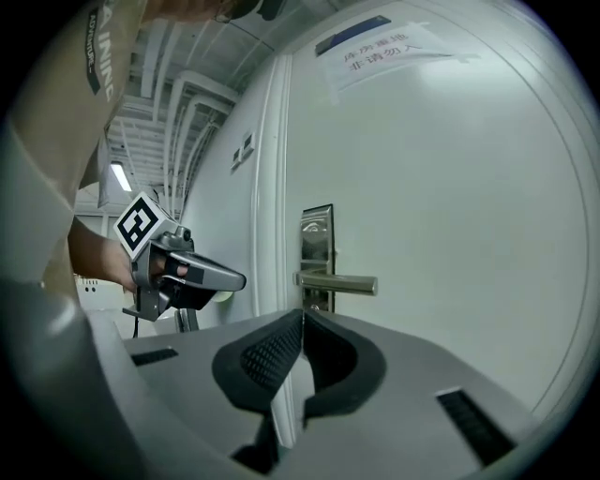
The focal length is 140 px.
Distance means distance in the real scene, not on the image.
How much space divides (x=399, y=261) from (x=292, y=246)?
0.214m

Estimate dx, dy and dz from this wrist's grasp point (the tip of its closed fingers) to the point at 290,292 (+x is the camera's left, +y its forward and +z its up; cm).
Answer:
(2.1, 20.9, -6.7)

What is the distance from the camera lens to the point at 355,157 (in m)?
0.218

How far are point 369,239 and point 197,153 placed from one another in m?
2.326

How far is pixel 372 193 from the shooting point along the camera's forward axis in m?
0.201

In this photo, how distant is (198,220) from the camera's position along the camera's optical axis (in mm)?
1241

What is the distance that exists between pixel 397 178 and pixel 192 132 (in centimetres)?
224.5

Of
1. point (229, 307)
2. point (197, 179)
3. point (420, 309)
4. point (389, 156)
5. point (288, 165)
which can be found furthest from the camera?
point (197, 179)

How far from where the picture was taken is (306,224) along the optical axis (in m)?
0.278

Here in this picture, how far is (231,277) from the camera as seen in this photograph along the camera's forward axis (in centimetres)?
17.3

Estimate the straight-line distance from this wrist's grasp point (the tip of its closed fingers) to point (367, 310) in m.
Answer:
0.152

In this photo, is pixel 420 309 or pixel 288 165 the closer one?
pixel 420 309

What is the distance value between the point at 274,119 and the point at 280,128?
6.3cm

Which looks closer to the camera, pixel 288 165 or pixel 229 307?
pixel 288 165

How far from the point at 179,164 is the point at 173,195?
3.843ft

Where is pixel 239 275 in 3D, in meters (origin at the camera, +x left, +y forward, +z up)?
(0.086, 0.181, -0.048)

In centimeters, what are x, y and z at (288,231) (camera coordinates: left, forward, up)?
(3.3, 32.6, 2.1)

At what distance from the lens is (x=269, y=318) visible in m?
0.085

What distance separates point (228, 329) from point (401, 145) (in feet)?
0.943

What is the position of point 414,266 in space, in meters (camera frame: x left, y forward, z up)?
(-0.149, 0.158, -0.035)

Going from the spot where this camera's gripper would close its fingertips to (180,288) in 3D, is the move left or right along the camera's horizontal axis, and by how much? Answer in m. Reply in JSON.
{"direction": "left", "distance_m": 0.171}

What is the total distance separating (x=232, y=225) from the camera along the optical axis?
1.814 feet

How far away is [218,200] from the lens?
0.735 meters

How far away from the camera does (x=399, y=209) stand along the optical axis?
0.571 ft

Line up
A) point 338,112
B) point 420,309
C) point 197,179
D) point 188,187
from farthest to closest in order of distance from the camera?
point 188,187 → point 197,179 → point 338,112 → point 420,309

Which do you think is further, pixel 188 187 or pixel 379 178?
pixel 188 187

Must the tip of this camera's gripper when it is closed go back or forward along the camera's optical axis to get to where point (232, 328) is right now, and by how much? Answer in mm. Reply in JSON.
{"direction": "back", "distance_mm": 44}
